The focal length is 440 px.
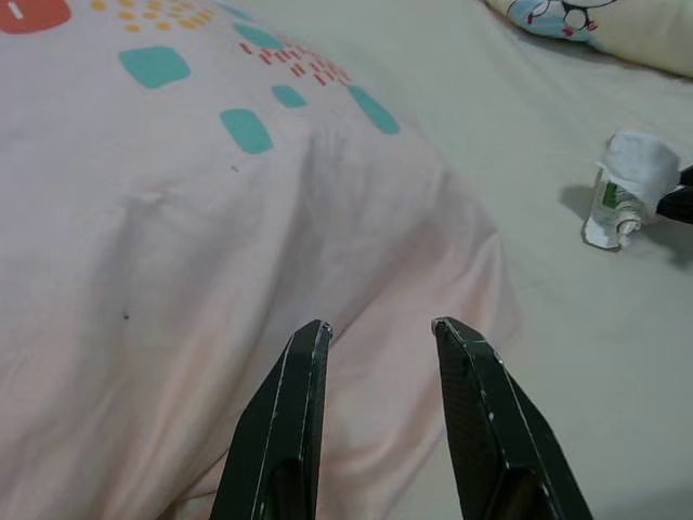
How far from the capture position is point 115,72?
0.177 m

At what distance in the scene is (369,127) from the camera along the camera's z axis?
0.232m

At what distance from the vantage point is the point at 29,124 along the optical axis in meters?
0.156

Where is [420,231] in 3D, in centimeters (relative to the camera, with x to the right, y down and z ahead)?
(4.0, -1.8, 25.0)

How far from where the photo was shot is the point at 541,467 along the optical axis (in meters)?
0.066

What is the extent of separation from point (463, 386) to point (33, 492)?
0.417 ft

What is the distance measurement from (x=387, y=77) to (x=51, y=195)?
1.366 feet

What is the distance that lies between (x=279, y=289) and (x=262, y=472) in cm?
12.7

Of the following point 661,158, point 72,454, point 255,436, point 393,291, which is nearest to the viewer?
point 255,436

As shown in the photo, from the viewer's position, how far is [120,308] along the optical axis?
0.481 ft

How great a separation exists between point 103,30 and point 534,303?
284 mm

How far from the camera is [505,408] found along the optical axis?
75 millimetres

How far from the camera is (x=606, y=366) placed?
0.270 metres

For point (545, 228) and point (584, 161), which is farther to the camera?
point (584, 161)

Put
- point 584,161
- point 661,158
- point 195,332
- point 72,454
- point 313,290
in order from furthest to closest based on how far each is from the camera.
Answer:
point 584,161
point 661,158
point 313,290
point 195,332
point 72,454

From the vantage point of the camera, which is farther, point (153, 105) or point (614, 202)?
point (614, 202)

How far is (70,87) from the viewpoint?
168mm

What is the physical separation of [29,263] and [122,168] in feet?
0.143

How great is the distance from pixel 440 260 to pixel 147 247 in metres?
0.169

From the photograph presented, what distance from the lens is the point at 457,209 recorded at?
26.5 cm

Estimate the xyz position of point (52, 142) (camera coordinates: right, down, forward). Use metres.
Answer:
(-0.105, -0.043, 0.154)

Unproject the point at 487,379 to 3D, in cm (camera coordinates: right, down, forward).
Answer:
(2.5, 2.2, 8.1)

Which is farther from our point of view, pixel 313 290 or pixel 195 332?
pixel 313 290
